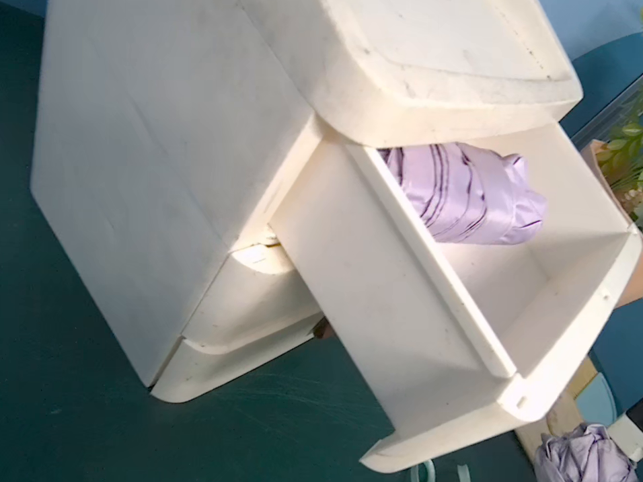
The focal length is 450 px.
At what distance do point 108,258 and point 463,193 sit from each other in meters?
0.21

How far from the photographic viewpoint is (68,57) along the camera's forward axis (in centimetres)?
26.5

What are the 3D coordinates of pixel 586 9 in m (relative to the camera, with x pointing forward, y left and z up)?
(0.601, -0.345, 0.276)

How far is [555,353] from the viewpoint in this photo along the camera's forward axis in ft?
0.57

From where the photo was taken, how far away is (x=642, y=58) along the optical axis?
2.249 feet

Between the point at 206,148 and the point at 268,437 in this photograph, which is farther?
the point at 268,437

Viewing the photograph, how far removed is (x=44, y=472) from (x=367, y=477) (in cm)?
22.1

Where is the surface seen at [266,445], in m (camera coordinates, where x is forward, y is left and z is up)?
(0.319, 0.039, -0.140)

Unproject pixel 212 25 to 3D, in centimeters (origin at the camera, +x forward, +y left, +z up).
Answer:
(18.0, 3.9, 7.2)

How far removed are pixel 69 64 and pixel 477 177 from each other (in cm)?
23.1

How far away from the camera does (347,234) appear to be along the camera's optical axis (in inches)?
7.14

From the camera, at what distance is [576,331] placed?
0.19 meters

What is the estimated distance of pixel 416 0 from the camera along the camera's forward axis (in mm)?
244

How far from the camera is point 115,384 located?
11.55 inches

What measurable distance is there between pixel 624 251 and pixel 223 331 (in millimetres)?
255

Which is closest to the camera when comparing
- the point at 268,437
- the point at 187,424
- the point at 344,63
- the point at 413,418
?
the point at 344,63

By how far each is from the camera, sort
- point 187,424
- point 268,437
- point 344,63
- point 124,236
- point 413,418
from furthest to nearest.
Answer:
point 268,437 > point 187,424 > point 124,236 > point 413,418 > point 344,63

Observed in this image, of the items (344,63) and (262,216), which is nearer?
(344,63)

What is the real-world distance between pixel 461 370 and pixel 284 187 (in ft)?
0.32

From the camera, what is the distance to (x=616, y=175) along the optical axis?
572 mm

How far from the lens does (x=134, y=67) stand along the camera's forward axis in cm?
22.1

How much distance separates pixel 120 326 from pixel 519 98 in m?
0.27

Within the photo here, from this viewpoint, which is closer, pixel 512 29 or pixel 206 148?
pixel 206 148
